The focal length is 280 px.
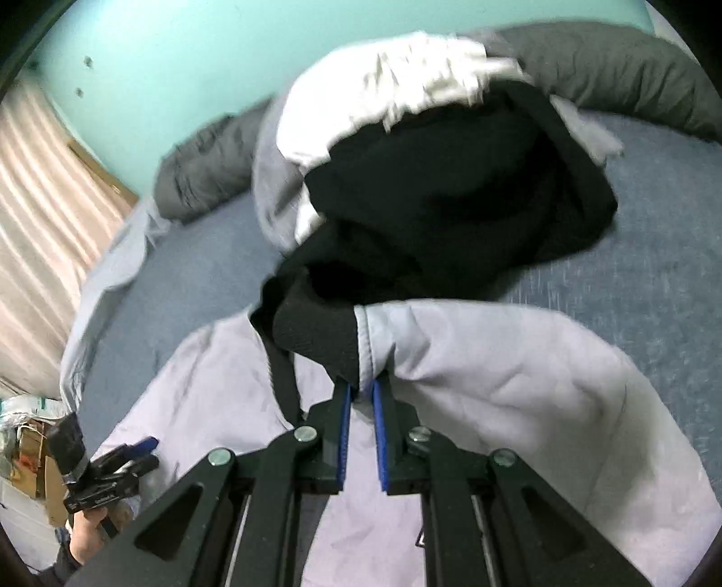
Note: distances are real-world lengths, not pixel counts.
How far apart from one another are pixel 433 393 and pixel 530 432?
0.064 meters

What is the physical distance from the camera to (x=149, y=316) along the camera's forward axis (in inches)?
22.44

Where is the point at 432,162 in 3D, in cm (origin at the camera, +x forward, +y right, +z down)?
(16.8, 4.8, -10.1)

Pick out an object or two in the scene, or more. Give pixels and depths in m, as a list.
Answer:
- black collar (315, 333): 0.130 m

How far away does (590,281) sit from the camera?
0.176 m

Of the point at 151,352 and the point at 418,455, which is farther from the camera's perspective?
the point at 151,352

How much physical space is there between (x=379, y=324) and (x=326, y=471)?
0.073 metres

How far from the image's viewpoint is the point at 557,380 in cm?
13.3

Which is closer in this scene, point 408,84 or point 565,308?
point 565,308

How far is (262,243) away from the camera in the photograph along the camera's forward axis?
0.429 m

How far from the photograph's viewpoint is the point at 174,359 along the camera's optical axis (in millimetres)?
310

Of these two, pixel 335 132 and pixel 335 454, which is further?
pixel 335 132

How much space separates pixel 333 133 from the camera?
266 mm

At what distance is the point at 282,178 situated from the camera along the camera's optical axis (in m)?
0.320

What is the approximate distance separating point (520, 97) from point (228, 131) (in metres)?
0.675

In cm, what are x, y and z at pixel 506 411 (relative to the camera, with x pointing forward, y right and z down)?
(13.5, 8.2, 5.8)

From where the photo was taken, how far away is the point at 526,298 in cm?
19.9

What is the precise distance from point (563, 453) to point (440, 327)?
0.362 ft
